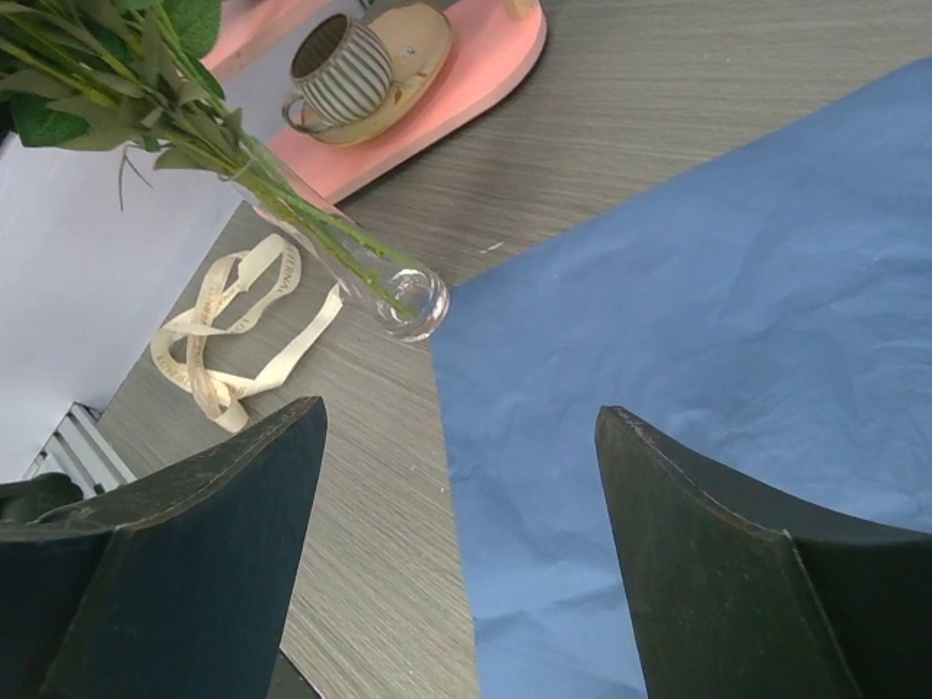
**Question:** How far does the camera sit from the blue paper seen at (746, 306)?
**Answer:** Approx. 375 mm

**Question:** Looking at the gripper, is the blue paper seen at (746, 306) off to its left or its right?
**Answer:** Right

